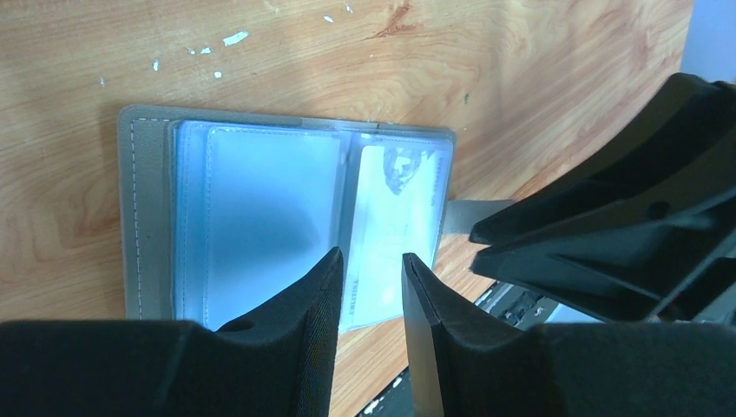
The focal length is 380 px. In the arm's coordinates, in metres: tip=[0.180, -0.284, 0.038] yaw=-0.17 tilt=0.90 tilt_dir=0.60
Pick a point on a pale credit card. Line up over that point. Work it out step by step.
Pale credit card: at (394, 226)
Spot straight below the gripper: (341, 244)
Error right in the picture ≈ 0.030 m
Error up in the picture ≈ 0.002 m
Picture right, in the arm's axes = (cos(yaw), sin(yaw)) = (cos(-0.17), sin(-0.17)) = (0.986, -0.169)
Picture up, in the arm's axes = (-sin(yaw), cos(yaw)) = (0.169, 0.986)
Move = error right × picture right + error up × picture up = 0.030 × (0.986, -0.169) + 0.002 × (0.169, 0.986) = (0.030, -0.003) m
Target = tip + move = (0.180, -0.284) + (0.030, -0.003) = (0.210, -0.287) m
Length of the move = √(0.030² + (-0.003)²) = 0.030 m
Lined up to begin with (within 0.02 m)? 0.030 ≥ 0.02, so no
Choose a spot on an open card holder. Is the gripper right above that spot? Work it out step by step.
Open card holder: at (148, 218)
Spot straight below the gripper: (341, 244)
Error right in the picture ≈ -0.070 m
Error up in the picture ≈ 0.025 m
Picture right, in the arm's axes = (cos(yaw), sin(yaw)) = (cos(-0.17), sin(-0.17)) = (0.986, -0.169)
Picture up, in the arm's axes = (-sin(yaw), cos(yaw)) = (0.169, 0.986)
Move = error right × picture right + error up × picture up = -0.070 × (0.986, -0.169) + 0.025 × (0.169, 0.986) = (-0.065, 0.036) m
Target = tip + move = (0.180, -0.284) + (-0.065, 0.036) = (0.115, -0.248) m
Length of the move = √((-0.065)² + 0.036²) = 0.074 m
Lined up (within 0.02 m)? 0.074 ≥ 0.02, so no
